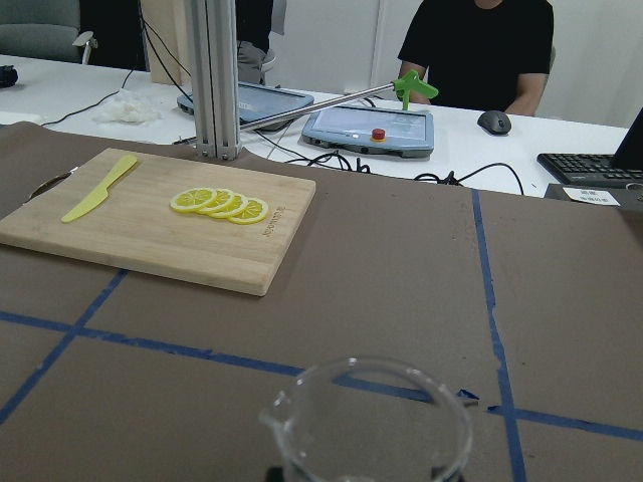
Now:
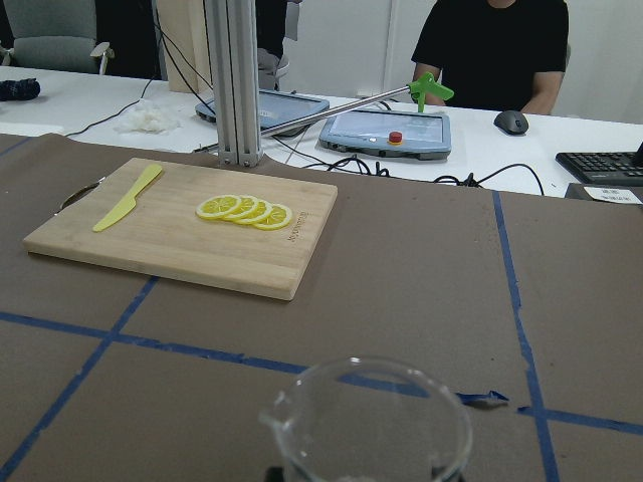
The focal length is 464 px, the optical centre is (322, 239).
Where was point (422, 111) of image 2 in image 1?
[406, 109]
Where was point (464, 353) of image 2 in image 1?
[436, 352]
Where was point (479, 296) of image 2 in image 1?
[454, 294]
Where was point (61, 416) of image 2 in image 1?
[19, 412]
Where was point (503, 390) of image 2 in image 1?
[474, 389]
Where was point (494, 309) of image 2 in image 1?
[468, 308]
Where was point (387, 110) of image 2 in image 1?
[371, 107]
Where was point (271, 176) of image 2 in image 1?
[249, 169]
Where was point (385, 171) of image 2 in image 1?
[366, 167]
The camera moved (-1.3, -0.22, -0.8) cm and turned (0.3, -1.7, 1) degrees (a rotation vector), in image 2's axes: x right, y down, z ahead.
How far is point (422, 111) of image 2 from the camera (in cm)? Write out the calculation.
Match in image 1: (406, 109)
Lens distortion: small
Without the rotation = (406, 109) rotated by (-0.3, 1.7, -1) degrees = (418, 109)
Parallax in x = 418 - 422 = -4 px, too small to triangulate
Depth ≈ 122.8 cm
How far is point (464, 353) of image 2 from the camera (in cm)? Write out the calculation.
Match in image 1: (436, 352)
Lens distortion: small
Without the rotation = (436, 352) rotated by (-0.3, 1.7, -1) degrees = (453, 353)
Parallax in x = 453 - 464 = -11 px
Pixels from centre = 453 - 322 = 131 px
Depth = (focal length · move right - pixels from centre · move ahead) / parallax = (464 · (-1.3) - 131 · (-0.8)) / (-11) = (-603.2 - (-104.8)) / (-11) = -498.4 / (-11) = 45.3 cm
